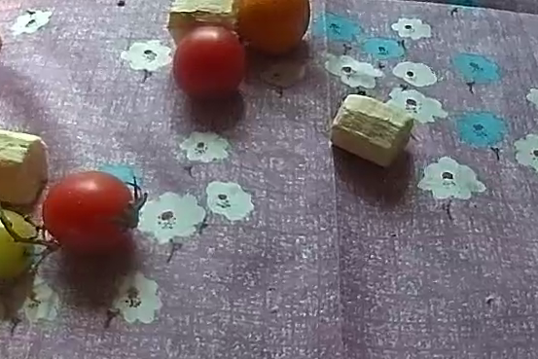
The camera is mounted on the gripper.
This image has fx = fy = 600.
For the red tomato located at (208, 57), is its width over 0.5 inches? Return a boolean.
True
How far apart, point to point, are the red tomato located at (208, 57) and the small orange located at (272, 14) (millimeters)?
They're about 39 millimeters apart.
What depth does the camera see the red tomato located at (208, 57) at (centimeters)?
The red tomato located at (208, 57) sits about 25 centimeters away.
